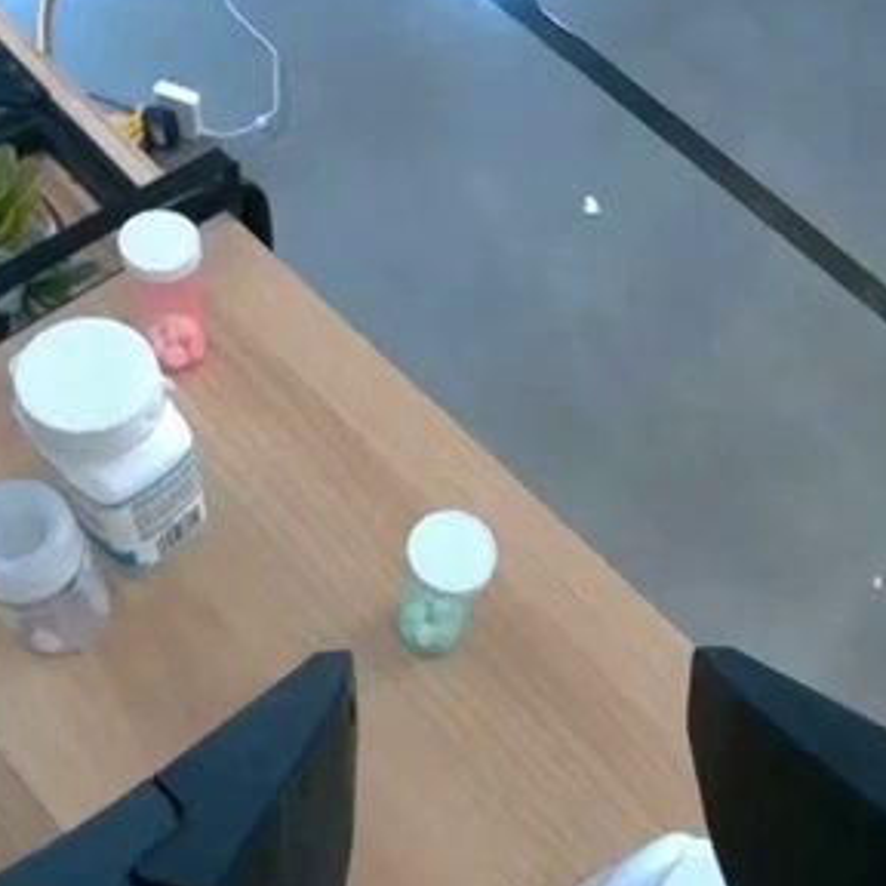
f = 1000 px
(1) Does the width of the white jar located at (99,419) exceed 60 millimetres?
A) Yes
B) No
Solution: B
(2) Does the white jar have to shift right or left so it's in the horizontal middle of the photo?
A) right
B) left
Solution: A
